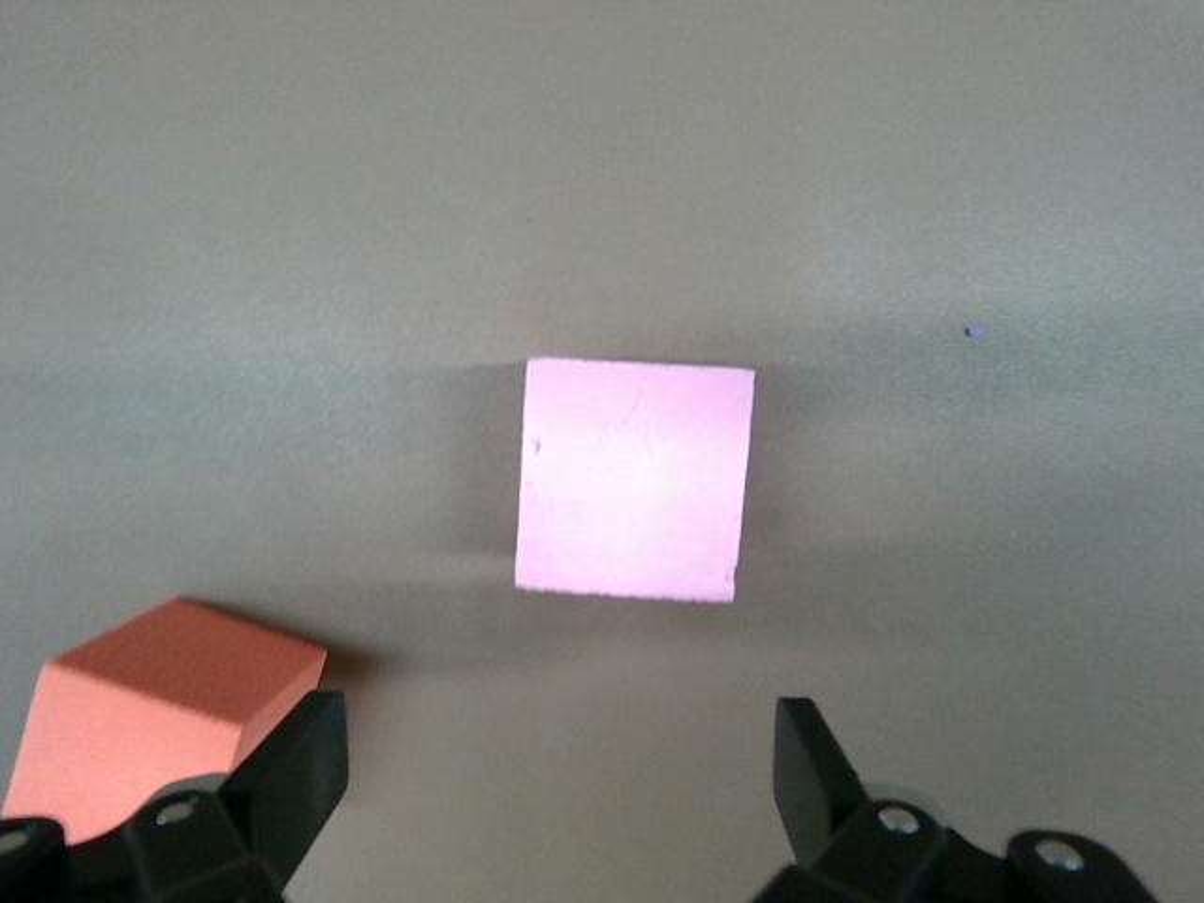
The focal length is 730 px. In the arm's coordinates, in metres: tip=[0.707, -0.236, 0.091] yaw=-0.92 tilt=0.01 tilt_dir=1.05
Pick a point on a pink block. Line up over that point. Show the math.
Pink block: pixel (636, 478)
Where the gripper would land: (580, 612)
Gap right in the image ≈ 0.018 m
Gap up in the image ≈ 0.054 m
Image right, in the arm's axes = (cos(yaw), sin(yaw)) = (cos(-0.92), sin(-0.92)) = (0.606, -0.796)
Image up, in the arm's axes = (-sin(yaw), cos(yaw)) = (0.796, 0.606)
Move = gap right × image right + gap up × image up = 0.018 × (0.606, -0.796) + 0.054 × (0.796, 0.606) = (0.054, 0.018) m
New position = tip + move = (0.707, -0.236) + (0.054, 0.018) = (0.761, -0.218) m
Distance to move = √(0.054² + 0.018²) = 0.057 m
Already lined up (within 0.02 m)? 0.057 ≥ 0.02, so no
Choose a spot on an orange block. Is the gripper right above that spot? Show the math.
Orange block: pixel (166, 717)
Where the gripper would land: (580, 612)
Gap right in the image ≈ -0.115 m
Gap up in the image ≈ -0.011 m
Image right, in the arm's axes = (cos(yaw), sin(yaw)) = (cos(-0.92), sin(-0.92)) = (0.606, -0.796)
Image up, in the arm's axes = (-sin(yaw), cos(yaw)) = (0.796, 0.606)
Move = gap right × image right + gap up × image up = -0.115 × (0.606, -0.796) + (-0.011) × (0.796, 0.606) = (-0.078, 0.085) m
New position = tip + move = (0.707, -0.236) + (-0.078, 0.085) = (0.629, -0.151) m
Distance to move = √((-0.078)² + 0.085²) = 0.115 m
Lined up (within 0.02 m)? 0.115 ≥ 0.02, so no
